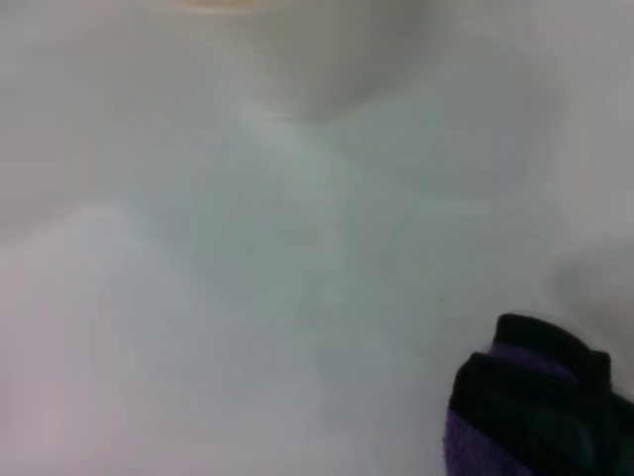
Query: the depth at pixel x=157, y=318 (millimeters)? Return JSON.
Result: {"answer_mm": 334}
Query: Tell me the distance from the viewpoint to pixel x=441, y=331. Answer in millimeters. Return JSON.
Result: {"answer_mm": 312}
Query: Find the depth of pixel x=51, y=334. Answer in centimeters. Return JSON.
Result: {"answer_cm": 33.9}
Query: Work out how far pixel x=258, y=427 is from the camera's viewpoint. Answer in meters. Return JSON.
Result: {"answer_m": 0.318}
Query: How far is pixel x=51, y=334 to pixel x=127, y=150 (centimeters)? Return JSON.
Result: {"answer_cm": 11.2}
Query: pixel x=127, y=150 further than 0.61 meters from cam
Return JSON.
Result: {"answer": false}
